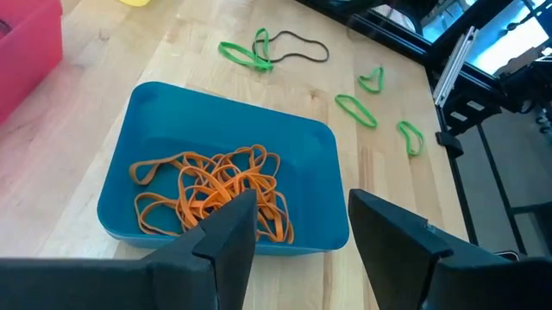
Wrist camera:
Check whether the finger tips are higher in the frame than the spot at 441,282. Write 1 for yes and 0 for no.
1
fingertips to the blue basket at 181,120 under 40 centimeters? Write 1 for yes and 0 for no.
1
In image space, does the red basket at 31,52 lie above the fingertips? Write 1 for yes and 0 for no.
1
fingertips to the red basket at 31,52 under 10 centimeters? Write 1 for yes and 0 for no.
0
